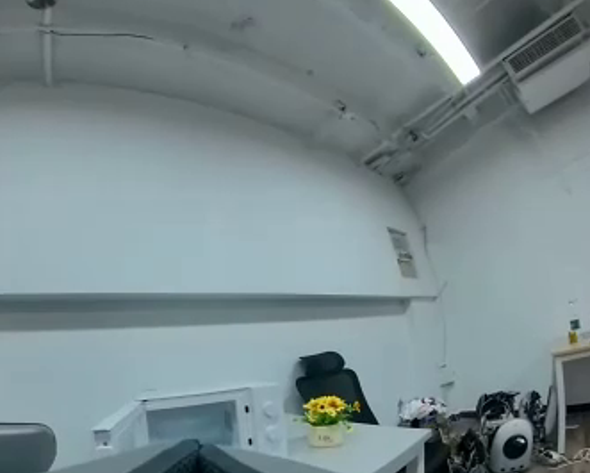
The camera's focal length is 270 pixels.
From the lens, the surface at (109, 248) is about 1.15 m away.
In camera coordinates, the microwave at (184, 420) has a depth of 0.79 m.
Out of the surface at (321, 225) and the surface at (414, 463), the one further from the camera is the surface at (321, 225).
